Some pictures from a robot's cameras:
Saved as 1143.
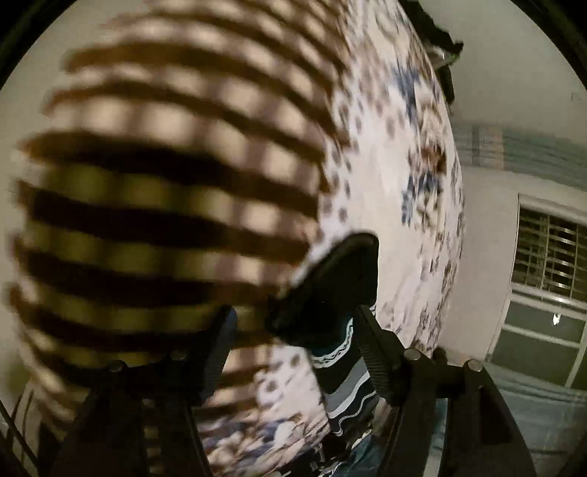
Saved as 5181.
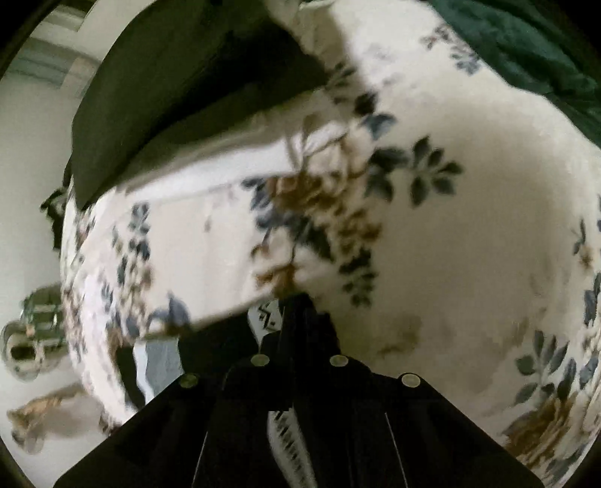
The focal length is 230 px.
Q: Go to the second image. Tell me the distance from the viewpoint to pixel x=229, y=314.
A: 17.8 cm, roughly.
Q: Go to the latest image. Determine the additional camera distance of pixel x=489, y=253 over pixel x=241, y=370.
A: Pixel x=489, y=253 sits 2.8 cm further back.
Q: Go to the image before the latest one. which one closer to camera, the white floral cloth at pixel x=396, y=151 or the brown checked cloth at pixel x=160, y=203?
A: The brown checked cloth is the nearer one.
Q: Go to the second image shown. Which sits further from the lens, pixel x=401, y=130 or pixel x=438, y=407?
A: Pixel x=401, y=130, by depth.
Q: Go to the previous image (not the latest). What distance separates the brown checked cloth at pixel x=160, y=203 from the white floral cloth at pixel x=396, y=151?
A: Close to 19.7 cm.
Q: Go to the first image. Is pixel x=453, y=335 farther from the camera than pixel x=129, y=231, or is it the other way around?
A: Pixel x=453, y=335 lies farther out.
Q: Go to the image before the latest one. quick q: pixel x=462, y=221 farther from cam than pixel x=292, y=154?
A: Yes
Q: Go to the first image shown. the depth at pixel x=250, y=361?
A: Looks like 11.0 cm.
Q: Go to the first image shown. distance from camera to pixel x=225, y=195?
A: That's 8.6 cm.
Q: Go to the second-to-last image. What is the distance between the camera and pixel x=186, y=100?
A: 6.4 cm, roughly.
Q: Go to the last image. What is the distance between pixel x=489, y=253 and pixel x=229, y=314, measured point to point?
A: Close to 19.3 cm.
